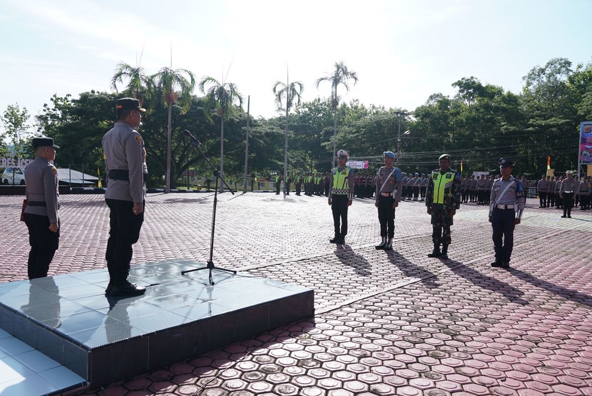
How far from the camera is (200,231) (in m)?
11.3

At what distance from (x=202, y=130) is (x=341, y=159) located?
35343mm

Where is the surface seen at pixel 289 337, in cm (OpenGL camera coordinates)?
(-6, -128, -403)

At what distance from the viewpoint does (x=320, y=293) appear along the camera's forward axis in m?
5.54

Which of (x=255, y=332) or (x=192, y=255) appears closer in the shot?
(x=255, y=332)

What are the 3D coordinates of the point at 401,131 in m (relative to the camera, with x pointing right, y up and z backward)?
(13.75, 8.66, -56.91)

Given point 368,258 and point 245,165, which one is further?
point 245,165

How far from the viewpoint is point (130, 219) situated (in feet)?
14.2

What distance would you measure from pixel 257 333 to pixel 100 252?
16.9 feet

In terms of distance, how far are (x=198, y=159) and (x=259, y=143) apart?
836cm

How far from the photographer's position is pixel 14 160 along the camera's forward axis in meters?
34.3

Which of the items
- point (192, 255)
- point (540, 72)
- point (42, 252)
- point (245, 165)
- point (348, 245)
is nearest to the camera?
point (42, 252)

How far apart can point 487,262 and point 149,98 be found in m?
29.8

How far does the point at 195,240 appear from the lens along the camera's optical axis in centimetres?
963

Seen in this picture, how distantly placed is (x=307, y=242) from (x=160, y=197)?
19.4m

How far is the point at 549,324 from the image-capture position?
4.59 meters

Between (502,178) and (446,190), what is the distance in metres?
1.00

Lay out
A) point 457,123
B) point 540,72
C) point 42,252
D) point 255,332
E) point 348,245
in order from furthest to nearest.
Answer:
point 540,72, point 457,123, point 348,245, point 42,252, point 255,332

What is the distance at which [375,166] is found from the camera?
177ft

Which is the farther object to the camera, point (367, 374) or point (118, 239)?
point (118, 239)

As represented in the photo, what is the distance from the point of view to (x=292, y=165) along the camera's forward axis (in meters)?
65.4

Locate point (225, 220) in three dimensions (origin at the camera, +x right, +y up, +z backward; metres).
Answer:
(-2.28, -0.73, -14.07)

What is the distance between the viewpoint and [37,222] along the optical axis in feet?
16.5
